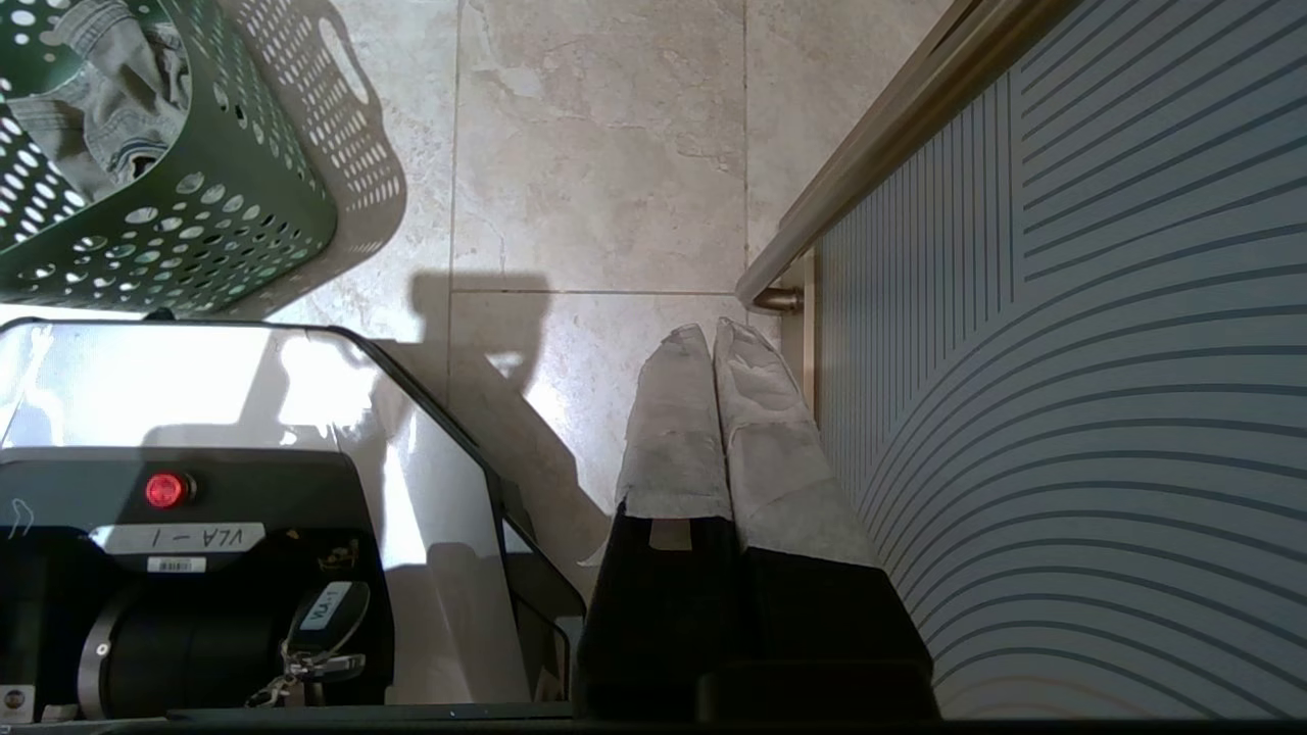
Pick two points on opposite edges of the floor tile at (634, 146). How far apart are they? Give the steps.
Actual size ≈ 32.0 cm
Endpoints: (458, 146), (742, 146)
Apparent size = 742 - 458 = 284 px
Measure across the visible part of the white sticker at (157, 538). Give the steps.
Actual size ≈ 12.2 cm
Endpoints: (93, 540), (263, 537)
Apparent size = √((263 - 93)² + (540 - 537)²) = 170 px
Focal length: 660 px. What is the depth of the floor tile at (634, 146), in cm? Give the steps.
Depth = focal length × actual size / apparent size = 660 × 32.0 / 284 = 74.4 cm
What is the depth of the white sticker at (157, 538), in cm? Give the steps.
Depth = focal length × actual size / apparent size = 660 × 12.2 / 170 = 47.4 cm
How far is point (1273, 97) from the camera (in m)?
0.18
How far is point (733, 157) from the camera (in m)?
0.74
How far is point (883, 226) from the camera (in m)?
0.47
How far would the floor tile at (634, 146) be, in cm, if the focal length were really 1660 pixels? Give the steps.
Depth = focal length × actual size / apparent size = 1660 × 32.0 / 284 = 187.0 cm
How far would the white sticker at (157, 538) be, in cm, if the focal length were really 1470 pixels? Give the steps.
Depth = focal length × actual size / apparent size = 1470 × 12.2 / 170 = 105.5 cm
